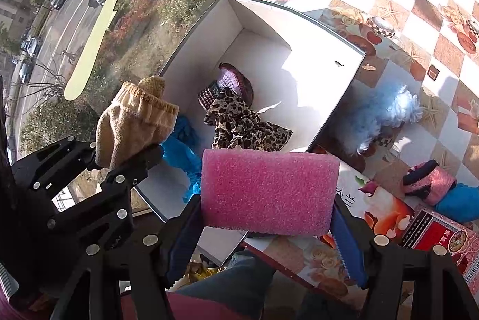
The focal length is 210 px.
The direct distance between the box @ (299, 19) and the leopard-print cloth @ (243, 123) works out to 5.6in.
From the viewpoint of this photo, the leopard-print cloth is 10.1in away.
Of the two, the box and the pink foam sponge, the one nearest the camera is the pink foam sponge.
